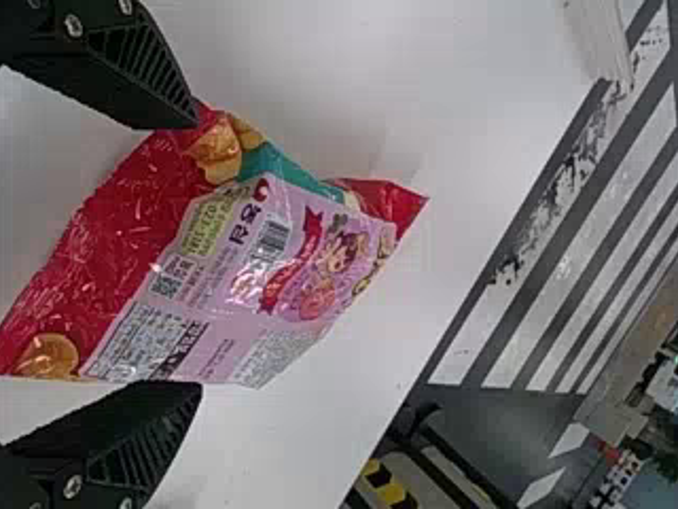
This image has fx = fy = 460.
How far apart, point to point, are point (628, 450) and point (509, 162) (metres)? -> 14.162 m
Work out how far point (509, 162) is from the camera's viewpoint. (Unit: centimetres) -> 49.1 cm
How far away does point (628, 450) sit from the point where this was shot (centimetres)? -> 1143.8 cm
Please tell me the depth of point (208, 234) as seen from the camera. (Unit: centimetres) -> 22.1 cm
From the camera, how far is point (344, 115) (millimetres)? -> 328 mm
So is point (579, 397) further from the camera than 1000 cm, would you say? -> nope
